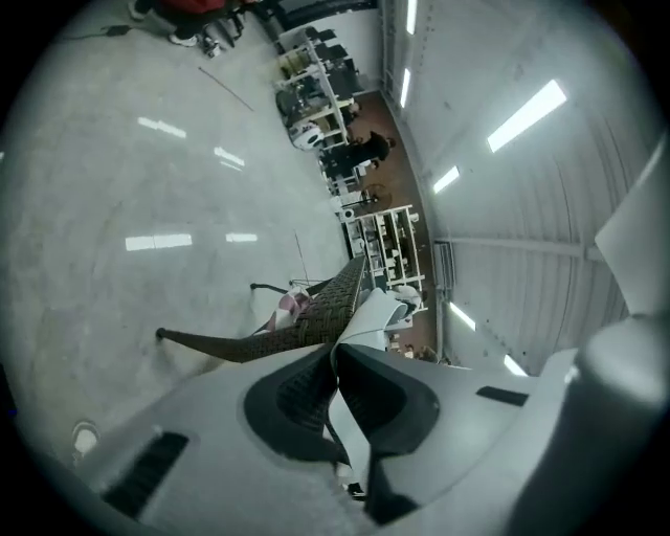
Tell me the distance between the camera and the spot at pixel (x=225, y=336).
A. 0.29 m
B. 0.62 m
C. 0.14 m
B

Quick one: depth of the spot at pixel (x=453, y=238)?
A. 3.26 m
B. 1.71 m
A

Okay, the spot at pixel (x=398, y=240) versus the spot at pixel (x=195, y=207): which one's closer to the camera?
A. the spot at pixel (x=398, y=240)
B. the spot at pixel (x=195, y=207)
B

How far does the camera sit from the spot at pixel (x=393, y=197)?
A. 2.15 m
B. 9.30 m
C. 4.47 m
C

What's the depth to the spot at pixel (x=291, y=182)?
A. 3.53 m
B. 0.37 m
C. 1.66 m
D. 0.78 m
C

How far away does the spot at pixel (x=425, y=312) sit from the point where this was shot?
A. 4.73 m
B. 17.28 m
C. 33.03 m
D. 9.04 m
A

